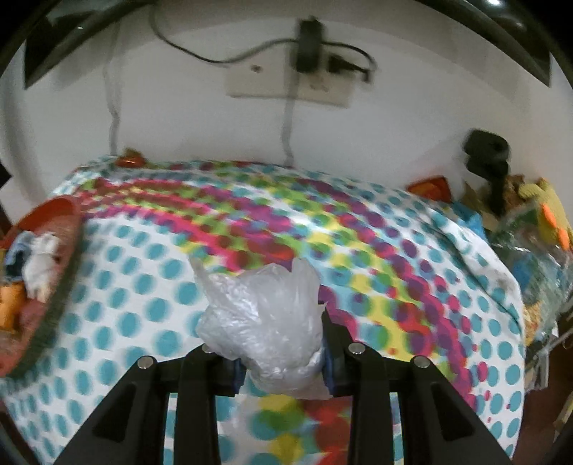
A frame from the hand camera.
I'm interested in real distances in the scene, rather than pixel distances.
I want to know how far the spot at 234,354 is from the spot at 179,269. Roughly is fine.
Approx. 15 cm
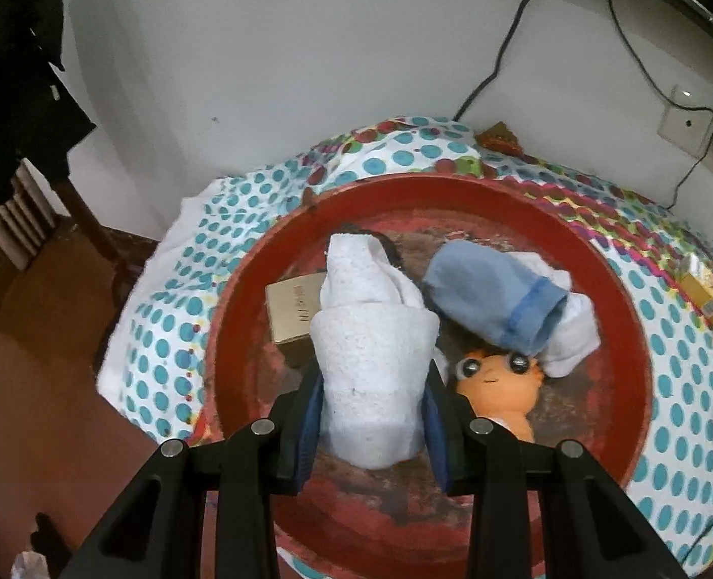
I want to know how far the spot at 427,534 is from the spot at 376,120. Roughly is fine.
Approx. 49 cm
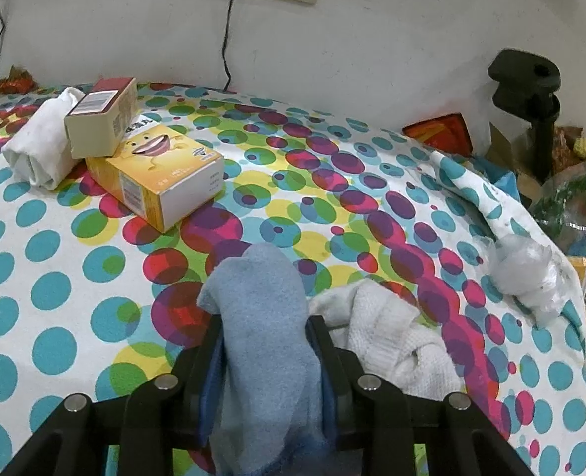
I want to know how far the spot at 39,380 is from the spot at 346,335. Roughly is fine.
Approx. 13 cm
